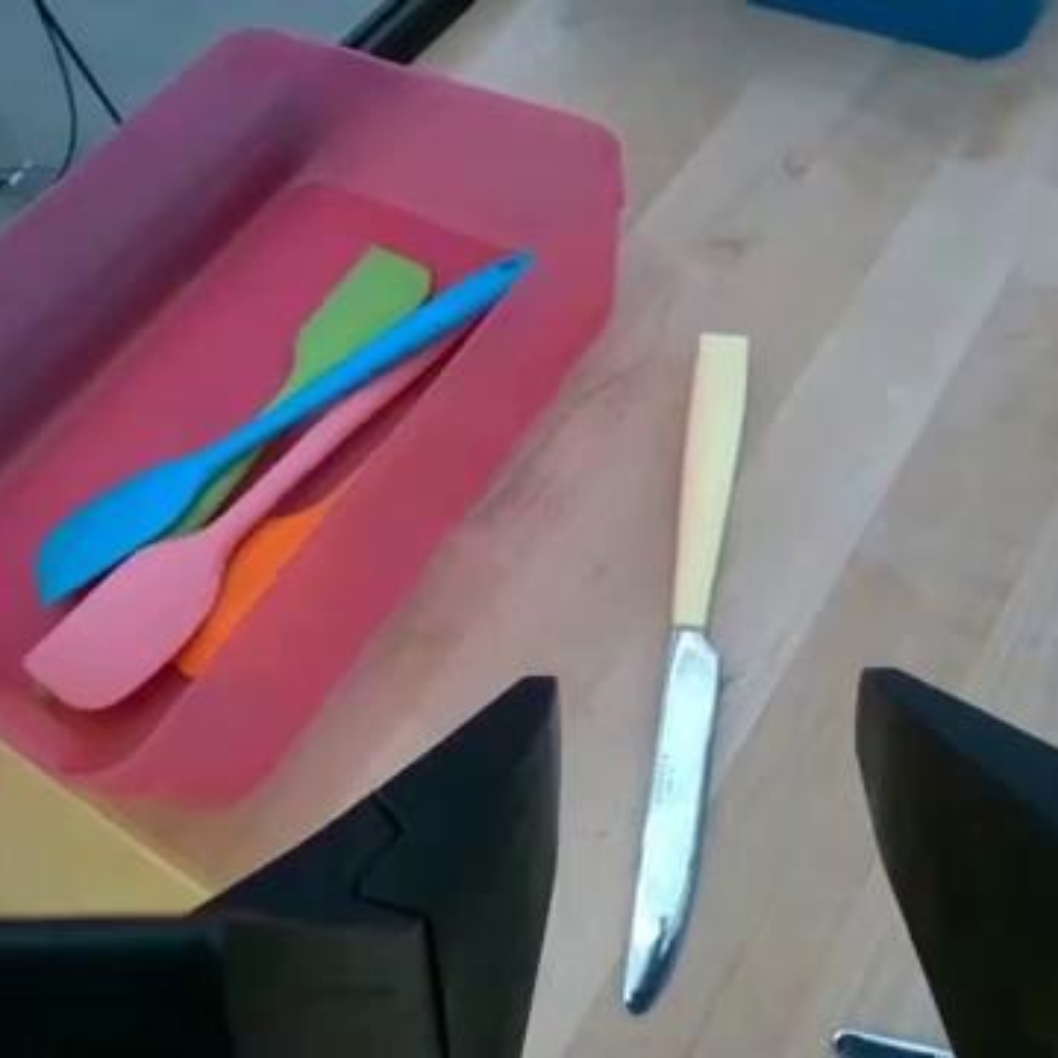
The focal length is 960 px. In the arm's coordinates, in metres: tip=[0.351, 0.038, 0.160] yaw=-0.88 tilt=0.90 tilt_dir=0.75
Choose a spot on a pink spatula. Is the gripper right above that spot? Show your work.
Pink spatula: pixel (130, 621)
Going straight down, the gripper lands at: (700, 937)
Error right in the image ≈ -0.179 m
Error up in the image ≈ 0.097 m
Image right, in the arm's axes = (cos(yaw), sin(yaw)) = (cos(-0.88), sin(-0.88)) = (0.637, -0.771)
Image up, in the arm's axes = (-sin(yaw), cos(yaw)) = (0.771, 0.637)
Move = error right * image right + error up * image up = -0.179 * (0.637, -0.771) + 0.097 * (0.771, 0.637) = (-0.039, 0.200) m
New position = tip + move = (0.351, 0.038) + (-0.039, 0.200) = (0.312, 0.238) m
Distance to move = sqrt((-0.039)^2 + 0.200^2) = 0.204 m
Lined up (within 0.02 m)? 0.204 >= 0.02, so no
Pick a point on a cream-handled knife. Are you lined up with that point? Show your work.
Cream-handled knife: pixel (718, 386)
Going straight down, the gripper lands at: (700, 937)
Error right in the image ≈ 0.015 m
Error up in the image ≈ 0.174 m
Image right, in the arm's axes = (cos(yaw), sin(yaw)) = (cos(-0.88), sin(-0.88)) = (0.637, -0.771)
Image up, in the arm's axes = (-sin(yaw), cos(yaw)) = (0.771, 0.637)
Move = error right * image right + error up * image up = 0.015 * (0.637, -0.771) + 0.174 * (0.771, 0.637) = (0.144, 0.099) m
New position = tip + move = (0.351, 0.038) + (0.144, 0.099) = (0.495, 0.137) m
Distance to move = sqrt(0.144^2 + 0.099^2) = 0.175 m
Lined up (within 0.02 m)? 0.175 >= 0.02, so no
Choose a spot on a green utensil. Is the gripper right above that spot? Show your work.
Green utensil: pixel (380, 292)
Going straight down, the gripper lands at: (700, 937)
Error right in the image ≈ -0.114 m
Error up in the image ≈ 0.239 m
Image right, in the arm's axes = (cos(yaw), sin(yaw)) = (cos(-0.88), sin(-0.88)) = (0.637, -0.771)
Image up, in the arm's axes = (-sin(yaw), cos(yaw)) = (0.771, 0.637)
Move = error right * image right + error up * image up = -0.114 * (0.637, -0.771) + 0.239 * (0.771, 0.637) = (0.112, 0.240) m
New position = tip + move = (0.351, 0.038) + (0.112, 0.240) = (0.463, 0.278) m
Distance to move = sqrt(0.112^2 + 0.240^2) = 0.265 m
Lined up (within 0.02 m)? 0.265 >= 0.02, so no
